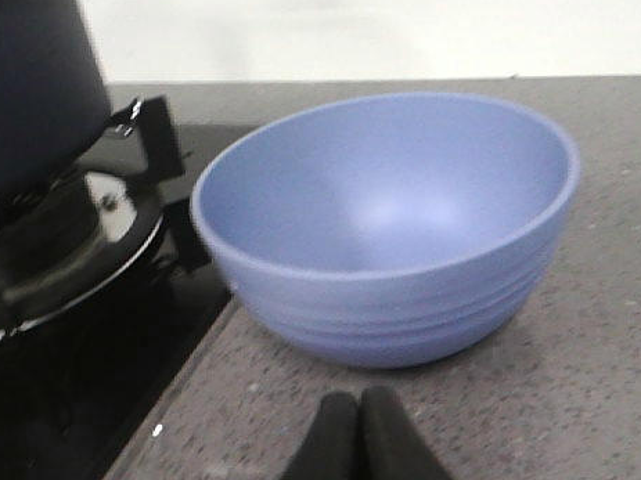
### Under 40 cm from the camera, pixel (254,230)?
Yes

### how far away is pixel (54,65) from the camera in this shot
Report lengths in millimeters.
310 mm

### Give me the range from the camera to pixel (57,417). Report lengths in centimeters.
27.7 cm

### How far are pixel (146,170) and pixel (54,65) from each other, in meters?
0.106 m

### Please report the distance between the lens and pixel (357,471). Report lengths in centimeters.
8.8 cm

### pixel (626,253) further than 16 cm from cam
Yes

